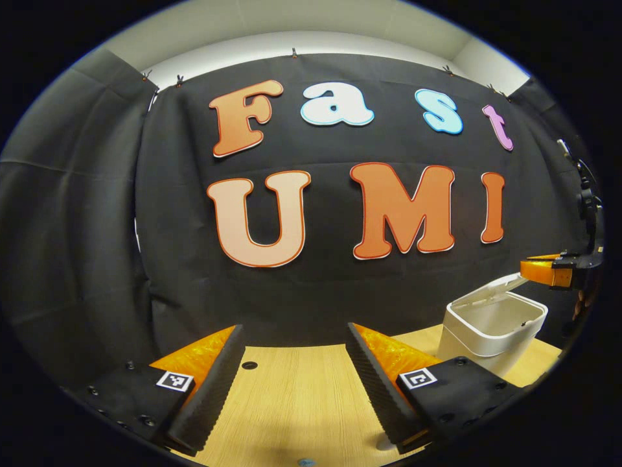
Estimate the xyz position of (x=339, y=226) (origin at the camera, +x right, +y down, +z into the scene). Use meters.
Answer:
(0.079, -0.023, 0.564)

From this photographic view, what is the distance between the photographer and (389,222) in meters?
0.56

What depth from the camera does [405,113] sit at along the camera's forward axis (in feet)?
1.80

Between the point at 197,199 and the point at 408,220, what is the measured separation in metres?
0.65

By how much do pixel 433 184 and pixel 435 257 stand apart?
25.8cm

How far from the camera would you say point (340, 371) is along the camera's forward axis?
447 mm

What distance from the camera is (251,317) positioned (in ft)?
1.88

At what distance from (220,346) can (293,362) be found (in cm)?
53.8

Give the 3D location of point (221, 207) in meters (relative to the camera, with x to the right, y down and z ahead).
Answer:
(-0.264, -0.090, 0.568)

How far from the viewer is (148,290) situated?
0.47m

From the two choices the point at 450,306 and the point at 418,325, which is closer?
the point at 450,306

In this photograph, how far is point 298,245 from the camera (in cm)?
56.7

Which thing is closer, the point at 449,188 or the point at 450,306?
the point at 450,306

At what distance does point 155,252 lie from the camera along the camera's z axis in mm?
503

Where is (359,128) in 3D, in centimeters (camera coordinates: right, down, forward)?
(15.8, -36.7, 55.3)

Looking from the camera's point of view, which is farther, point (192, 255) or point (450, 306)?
point (192, 255)

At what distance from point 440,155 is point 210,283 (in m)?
0.89

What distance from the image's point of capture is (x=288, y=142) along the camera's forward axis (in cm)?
55.8

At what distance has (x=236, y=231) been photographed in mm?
570

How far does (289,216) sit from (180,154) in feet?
1.52

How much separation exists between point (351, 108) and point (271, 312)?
0.77m
